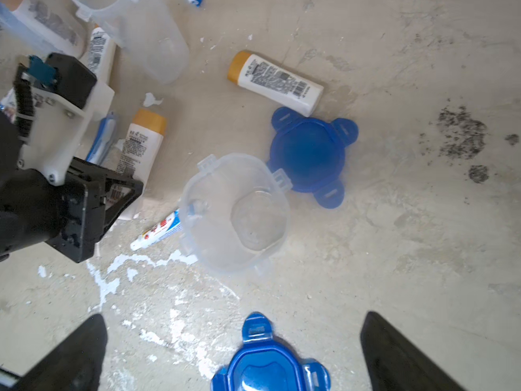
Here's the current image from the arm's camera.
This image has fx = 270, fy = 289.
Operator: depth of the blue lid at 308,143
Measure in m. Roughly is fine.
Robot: 0.32 meters.
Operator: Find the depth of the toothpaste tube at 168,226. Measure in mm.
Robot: 330 millimeters.
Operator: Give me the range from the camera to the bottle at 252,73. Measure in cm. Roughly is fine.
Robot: 33 centimeters.
